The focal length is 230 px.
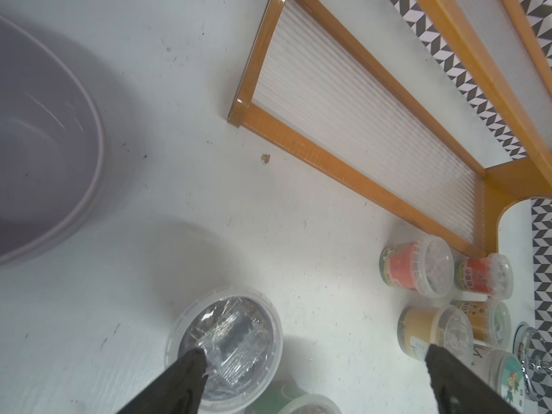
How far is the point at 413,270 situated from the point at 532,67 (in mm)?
256

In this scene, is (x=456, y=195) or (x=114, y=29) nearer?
(x=114, y=29)

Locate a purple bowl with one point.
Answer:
(6, 161)

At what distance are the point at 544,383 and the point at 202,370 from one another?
77.3 centimetres

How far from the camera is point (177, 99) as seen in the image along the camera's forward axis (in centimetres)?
23.2

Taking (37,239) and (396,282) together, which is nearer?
(37,239)

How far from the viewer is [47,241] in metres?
0.133

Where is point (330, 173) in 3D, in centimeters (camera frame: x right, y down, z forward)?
(6.7, -3.6, 27.0)

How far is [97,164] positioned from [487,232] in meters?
0.578

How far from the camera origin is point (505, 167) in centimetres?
40.3

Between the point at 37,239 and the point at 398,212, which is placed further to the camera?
the point at 398,212

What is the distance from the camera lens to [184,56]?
244mm

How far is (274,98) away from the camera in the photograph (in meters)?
0.273

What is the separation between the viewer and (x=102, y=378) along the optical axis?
0.171 metres

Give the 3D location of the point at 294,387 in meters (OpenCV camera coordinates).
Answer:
(0.018, 0.164, 0.214)

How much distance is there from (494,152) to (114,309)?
793mm

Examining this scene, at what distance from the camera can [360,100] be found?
341 millimetres

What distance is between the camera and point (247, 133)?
256 mm
